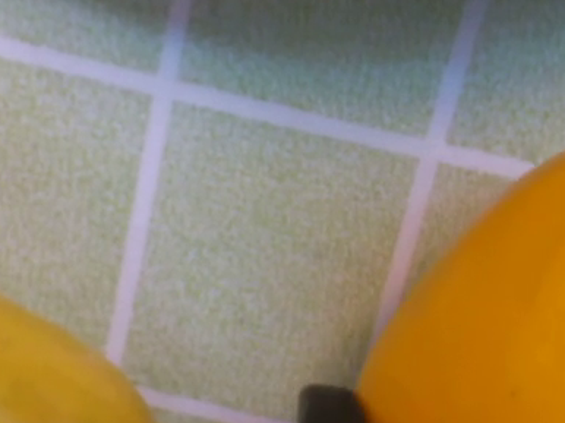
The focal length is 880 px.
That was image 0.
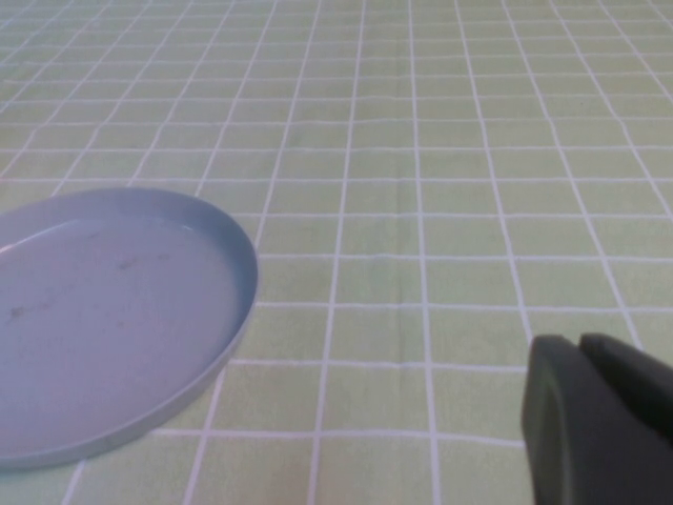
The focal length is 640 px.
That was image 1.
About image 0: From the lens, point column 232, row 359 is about 14.0 cm away.
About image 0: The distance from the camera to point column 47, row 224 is 13.8 cm.
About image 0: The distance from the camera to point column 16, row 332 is 12.0 cm.
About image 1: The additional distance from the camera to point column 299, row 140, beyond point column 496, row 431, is 21.4 cm.
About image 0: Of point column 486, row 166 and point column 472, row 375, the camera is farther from point column 486, row 166.
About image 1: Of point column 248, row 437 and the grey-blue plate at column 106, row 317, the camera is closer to point column 248, row 437.
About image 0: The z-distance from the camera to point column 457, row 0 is 12.8 cm.
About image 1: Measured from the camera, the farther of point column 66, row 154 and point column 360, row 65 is point column 360, row 65.
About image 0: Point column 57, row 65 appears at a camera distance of 13.3 cm.
